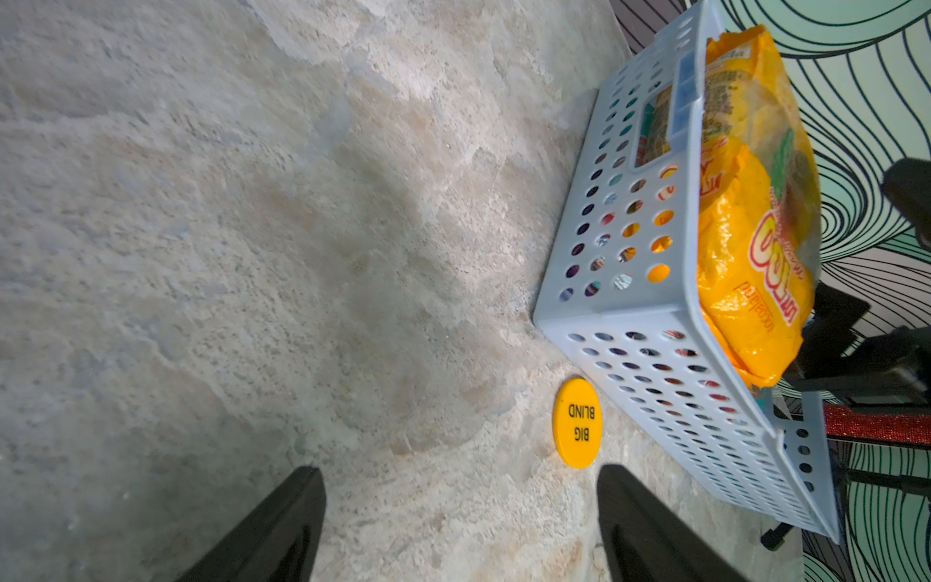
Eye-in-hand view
### The yellow bag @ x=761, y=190 relative to the end effector axis, up/down, as seen from the wrist camera, in centimetres? Answer in JSON. Positive means down.
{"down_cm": -5.8}

### Report the depth value at the yellow bag. In centimetres, please. Answer in JSON.
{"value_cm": 16.3}

### Estimate how much forward motion is left before the fingertips come level with the basket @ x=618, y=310. In centimetres, please. Answer in JSON.
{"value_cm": 6.2}

### The basket is the target. How far do I shift sideways and vertically to align, in centimetres? Answer in JSON. Count left and down as positive.
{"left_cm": -6.9, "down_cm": -1.9}

